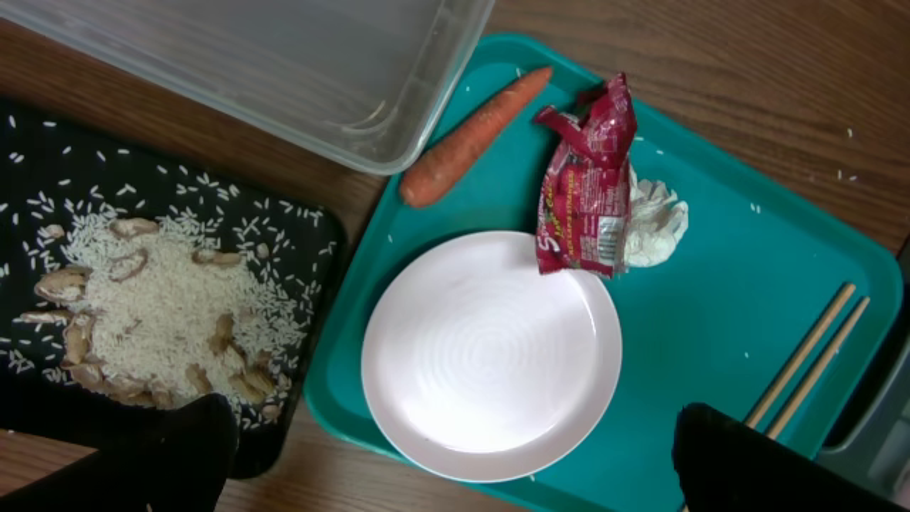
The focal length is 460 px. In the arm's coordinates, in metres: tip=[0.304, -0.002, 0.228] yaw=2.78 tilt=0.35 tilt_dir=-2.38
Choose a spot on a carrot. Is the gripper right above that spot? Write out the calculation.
Carrot: pixel (444, 164)
Spot straight below the gripper: (402, 257)
Gap right in the image ≈ 0.025 m
Gap up in the image ≈ 0.063 m
Image right, in the arm's axes = (cos(yaw), sin(yaw)) = (cos(2.78), sin(2.78)) = (-0.935, 0.354)
Image up, in the arm's axes = (-sin(yaw), cos(yaw)) = (-0.354, -0.935)
Move = gap right · image right + gap up · image up = 0.025 · (-0.935, 0.354) + 0.063 · (-0.354, -0.935) = (-0.046, -0.050) m
Target = tip + move = (0.304, -0.002) + (-0.046, -0.050) = (0.258, -0.052) m
Distance to move = √((-0.046)² + (-0.050)²) = 0.068 m
Lined up (within 0.02 m)? 0.068 ≥ 0.02, so no
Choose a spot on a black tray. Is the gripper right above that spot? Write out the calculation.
Black tray: pixel (49, 410)
Spot straight below the gripper: (402, 257)
Gap right in the image ≈ -0.233 m
Gap up in the image ≈ -0.098 m
Image right, in the arm's axes = (cos(yaw), sin(yaw)) = (cos(2.78), sin(2.78)) = (-0.935, 0.354)
Image up, in the arm's axes = (-sin(yaw), cos(yaw)) = (-0.354, -0.935)
Move = gap right · image right + gap up · image up = -0.233 · (-0.935, 0.354) + (-0.098) · (-0.354, -0.935) = (0.253, 0.009) m
Target = tip + move = (0.304, -0.002) + (0.253, 0.009) = (0.557, 0.007) m
Distance to move = √(0.253² + 0.009²) = 0.253 m
Lined up (within 0.02 m)? 0.253 ≥ 0.02, so no
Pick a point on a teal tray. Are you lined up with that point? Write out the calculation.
Teal tray: pixel (721, 307)
Spot straight below the gripper: (402, 257)
Gap right in the image ≈ 0.254 m
Gap up in the image ≈ -0.044 m
Image right, in the arm's axes = (cos(yaw), sin(yaw)) = (cos(2.78), sin(2.78)) = (-0.935, 0.354)
Image up, in the arm's axes = (-sin(yaw), cos(yaw)) = (-0.354, -0.935)
Move = gap right · image right + gap up · image up = 0.254 · (-0.935, 0.354) + (-0.044) · (-0.354, -0.935) = (-0.222, 0.131) m
Target = tip + move = (0.304, -0.002) + (-0.222, 0.131) = (0.082, 0.129) m
Distance to move = √((-0.222)² + 0.131²) = 0.258 m
Lined up (within 0.02 m)? 0.258 ≥ 0.02, so no
